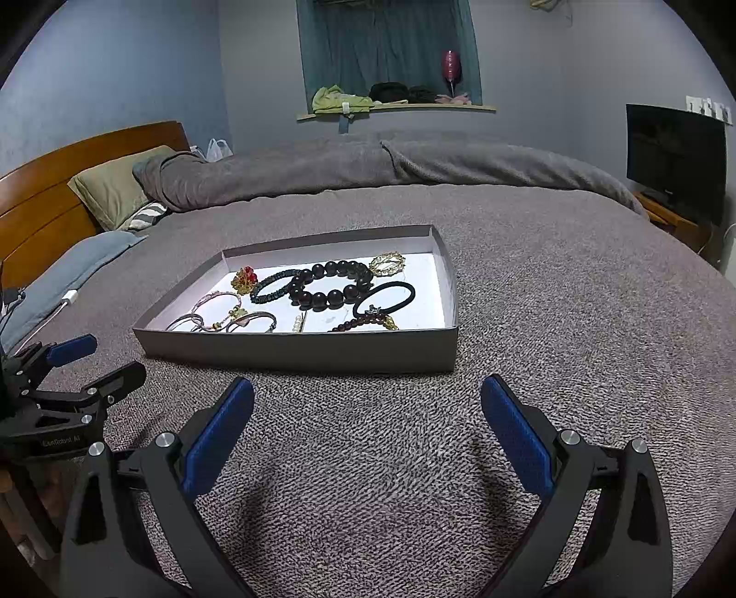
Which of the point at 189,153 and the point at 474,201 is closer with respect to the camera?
the point at 474,201

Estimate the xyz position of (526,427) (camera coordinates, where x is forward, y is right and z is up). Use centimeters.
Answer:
(7.2, 5.1, -3.9)

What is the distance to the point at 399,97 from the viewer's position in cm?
186.8

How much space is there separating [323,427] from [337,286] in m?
0.17

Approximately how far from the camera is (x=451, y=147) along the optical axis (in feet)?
2.26

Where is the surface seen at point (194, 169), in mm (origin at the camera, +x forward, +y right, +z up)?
(1003, -758, 593)

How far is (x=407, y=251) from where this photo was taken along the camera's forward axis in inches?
12.99

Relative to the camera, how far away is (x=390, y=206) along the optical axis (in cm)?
53.6

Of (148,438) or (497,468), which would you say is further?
(148,438)

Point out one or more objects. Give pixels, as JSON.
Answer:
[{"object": "black hair tie", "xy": [384, 299]}, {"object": "big black bead bracelet", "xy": [330, 284]}]

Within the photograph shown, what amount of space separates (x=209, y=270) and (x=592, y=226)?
62.1 cm

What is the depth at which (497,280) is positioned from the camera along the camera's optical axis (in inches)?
10.10

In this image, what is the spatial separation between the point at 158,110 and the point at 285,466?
2.15 metres

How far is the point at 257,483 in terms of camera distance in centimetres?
11.8

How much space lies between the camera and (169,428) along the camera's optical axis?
14.9 centimetres

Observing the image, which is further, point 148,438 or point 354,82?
point 354,82

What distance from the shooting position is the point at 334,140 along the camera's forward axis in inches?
46.08

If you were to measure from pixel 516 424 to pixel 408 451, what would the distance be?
0.07 m
